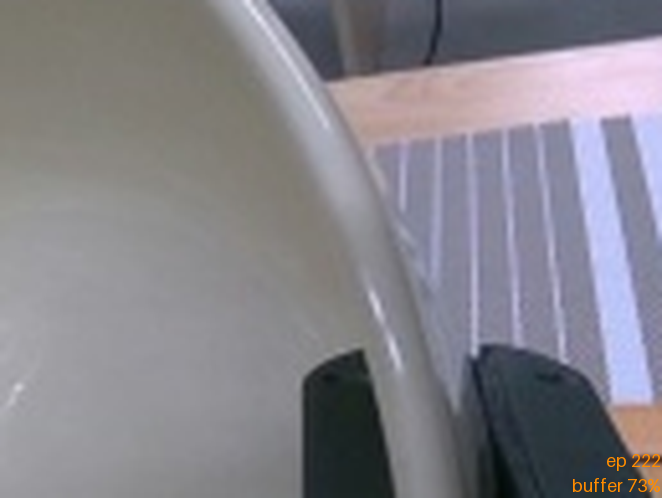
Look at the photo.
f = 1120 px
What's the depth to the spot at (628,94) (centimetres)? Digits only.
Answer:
43.8
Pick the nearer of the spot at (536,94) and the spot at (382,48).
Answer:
spot at (536,94)
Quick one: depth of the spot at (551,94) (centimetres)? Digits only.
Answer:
44.9
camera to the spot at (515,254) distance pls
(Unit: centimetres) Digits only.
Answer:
37.1
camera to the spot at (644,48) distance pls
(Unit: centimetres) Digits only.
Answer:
46.5
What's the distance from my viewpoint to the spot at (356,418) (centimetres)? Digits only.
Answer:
8.9
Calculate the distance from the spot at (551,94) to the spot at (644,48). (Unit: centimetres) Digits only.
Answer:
4.8
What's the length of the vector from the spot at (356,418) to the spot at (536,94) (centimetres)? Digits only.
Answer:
37.8
